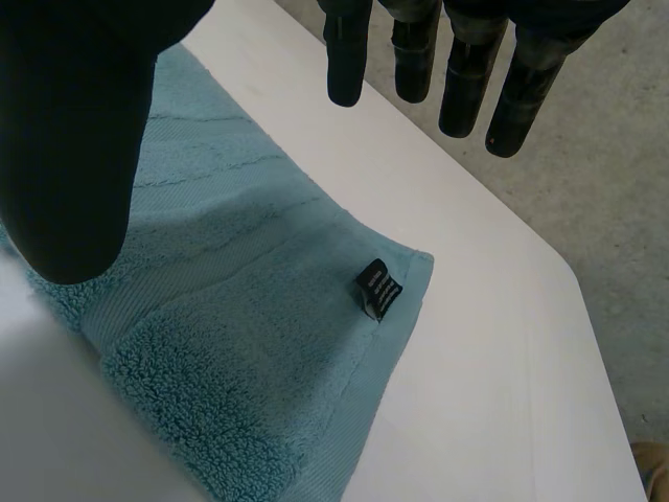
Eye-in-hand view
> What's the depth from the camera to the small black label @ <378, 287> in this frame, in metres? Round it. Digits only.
0.24
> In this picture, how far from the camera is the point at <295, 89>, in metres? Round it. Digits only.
0.44
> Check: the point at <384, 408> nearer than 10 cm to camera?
no
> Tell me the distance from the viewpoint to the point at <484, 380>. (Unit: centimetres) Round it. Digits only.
28
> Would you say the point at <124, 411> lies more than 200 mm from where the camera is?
no
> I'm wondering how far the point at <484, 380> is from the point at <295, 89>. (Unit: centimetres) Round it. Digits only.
34
